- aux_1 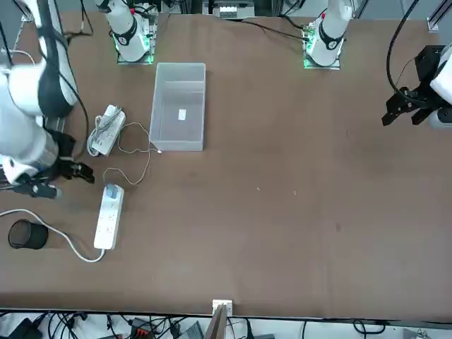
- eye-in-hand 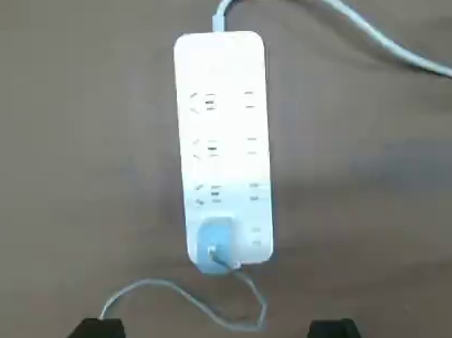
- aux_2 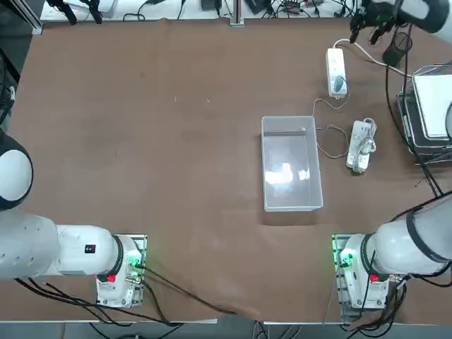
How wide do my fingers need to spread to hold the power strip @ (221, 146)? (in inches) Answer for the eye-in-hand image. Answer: 3.1
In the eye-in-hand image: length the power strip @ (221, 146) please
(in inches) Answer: 8.3
